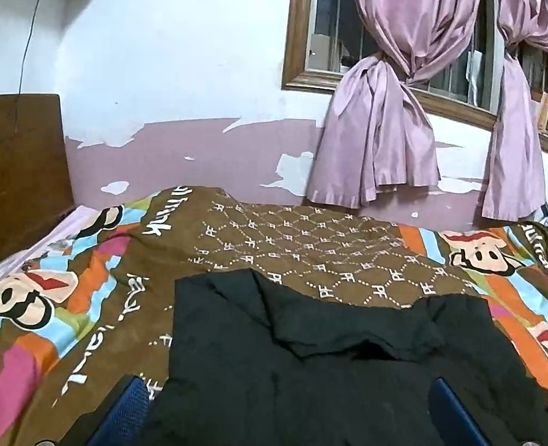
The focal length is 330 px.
[request] Which one is more distant from the lens: point 255,283 or point 470,196?
[reply] point 470,196
[request] Which one is more distant from the lens: point 439,229 or point 333,109?
[reply] point 439,229
[request] Which one is more distant from the lens: point 286,196 or point 180,328?
[reply] point 286,196
